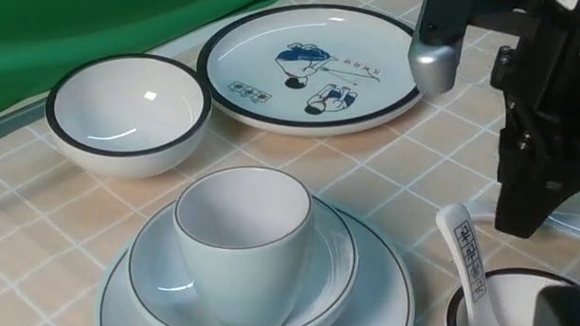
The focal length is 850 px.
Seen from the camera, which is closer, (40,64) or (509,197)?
(509,197)

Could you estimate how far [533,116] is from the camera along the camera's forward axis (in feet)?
1.521

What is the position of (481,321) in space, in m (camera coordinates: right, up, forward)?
(0.092, -0.076, 0.419)

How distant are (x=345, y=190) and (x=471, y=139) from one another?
11.1cm

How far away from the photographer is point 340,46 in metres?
0.735

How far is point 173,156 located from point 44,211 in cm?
9.8

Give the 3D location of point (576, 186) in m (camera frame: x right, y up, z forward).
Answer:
(0.162, -0.013, 0.488)

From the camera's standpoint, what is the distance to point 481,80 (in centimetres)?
70.0

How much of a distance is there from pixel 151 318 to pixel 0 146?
26.6cm

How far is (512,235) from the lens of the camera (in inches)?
21.88

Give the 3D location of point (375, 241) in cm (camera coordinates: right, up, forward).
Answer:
(5.2, -4.8, 52.6)

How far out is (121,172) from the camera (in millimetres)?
566

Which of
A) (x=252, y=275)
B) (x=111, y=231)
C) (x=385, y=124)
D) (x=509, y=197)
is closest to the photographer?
(x=252, y=275)

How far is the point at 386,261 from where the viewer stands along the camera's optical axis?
51.3 cm

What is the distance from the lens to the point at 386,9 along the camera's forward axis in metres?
0.802

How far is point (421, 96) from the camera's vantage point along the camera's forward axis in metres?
0.662

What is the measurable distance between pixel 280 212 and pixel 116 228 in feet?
0.486

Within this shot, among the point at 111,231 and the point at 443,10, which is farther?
the point at 111,231

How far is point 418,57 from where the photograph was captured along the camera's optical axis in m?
0.454

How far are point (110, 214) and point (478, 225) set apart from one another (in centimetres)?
24.5

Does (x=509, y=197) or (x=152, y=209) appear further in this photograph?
(x=152, y=209)

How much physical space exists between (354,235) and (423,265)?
0.047 metres

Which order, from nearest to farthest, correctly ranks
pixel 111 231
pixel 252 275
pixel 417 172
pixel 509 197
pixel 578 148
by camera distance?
pixel 252 275
pixel 578 148
pixel 509 197
pixel 111 231
pixel 417 172
